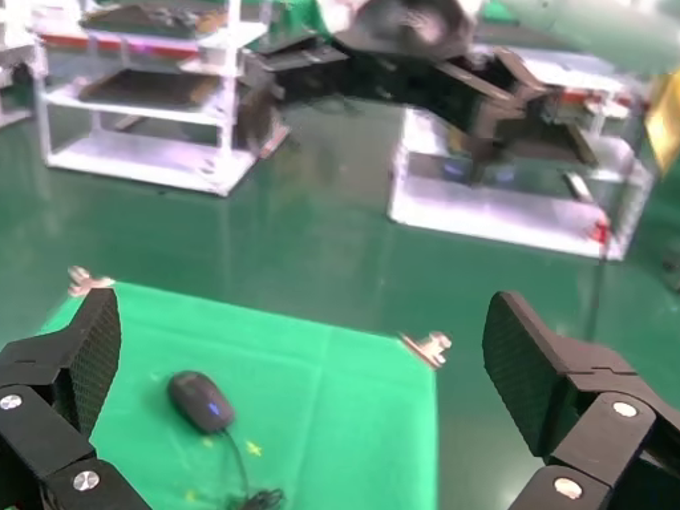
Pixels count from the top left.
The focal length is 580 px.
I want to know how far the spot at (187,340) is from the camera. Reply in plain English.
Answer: Maybe 30.2 inches.
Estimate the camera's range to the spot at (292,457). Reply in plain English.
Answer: It's roughly 25.4 inches from the lens.
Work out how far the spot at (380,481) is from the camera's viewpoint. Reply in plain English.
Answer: Its depth is about 25.2 inches.
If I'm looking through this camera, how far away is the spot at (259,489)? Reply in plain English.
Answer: 23.9 inches.
